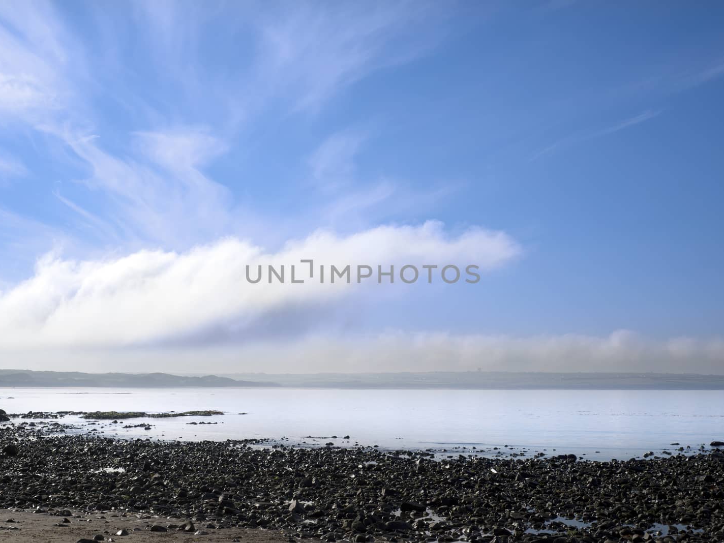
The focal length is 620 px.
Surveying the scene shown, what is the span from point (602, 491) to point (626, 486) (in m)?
1.97

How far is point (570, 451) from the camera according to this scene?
139 feet

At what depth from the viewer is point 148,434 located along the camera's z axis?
55234mm

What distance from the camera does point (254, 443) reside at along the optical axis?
1842 inches

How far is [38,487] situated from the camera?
23.9m

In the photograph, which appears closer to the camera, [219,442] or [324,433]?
[219,442]

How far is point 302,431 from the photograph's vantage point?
2410 inches

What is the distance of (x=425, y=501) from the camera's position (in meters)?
22.8

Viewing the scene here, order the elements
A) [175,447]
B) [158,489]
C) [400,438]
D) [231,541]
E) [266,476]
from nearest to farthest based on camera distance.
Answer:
1. [231,541]
2. [158,489]
3. [266,476]
4. [175,447]
5. [400,438]

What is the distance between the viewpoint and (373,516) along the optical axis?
19352 millimetres

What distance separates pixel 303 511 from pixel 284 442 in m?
29.1

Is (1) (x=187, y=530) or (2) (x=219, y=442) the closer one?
(1) (x=187, y=530)

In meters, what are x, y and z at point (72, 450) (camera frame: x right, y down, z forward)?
(-17.98, 11.17, 38.52)

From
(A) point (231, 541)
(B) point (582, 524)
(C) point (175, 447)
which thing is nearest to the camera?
(A) point (231, 541)

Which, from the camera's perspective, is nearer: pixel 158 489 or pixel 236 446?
pixel 158 489

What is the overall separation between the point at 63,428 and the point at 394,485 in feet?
158

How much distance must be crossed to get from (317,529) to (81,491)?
10.5m

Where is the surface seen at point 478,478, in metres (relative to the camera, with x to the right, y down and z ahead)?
(5.23, 9.29, 27.84)

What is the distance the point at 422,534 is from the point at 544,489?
30.3 feet

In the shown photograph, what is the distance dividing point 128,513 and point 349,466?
1377 centimetres

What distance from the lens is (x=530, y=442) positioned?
161ft

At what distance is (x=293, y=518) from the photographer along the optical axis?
19.4 meters

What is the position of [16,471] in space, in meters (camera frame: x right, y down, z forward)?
(-16.01, 9.30, 28.74)
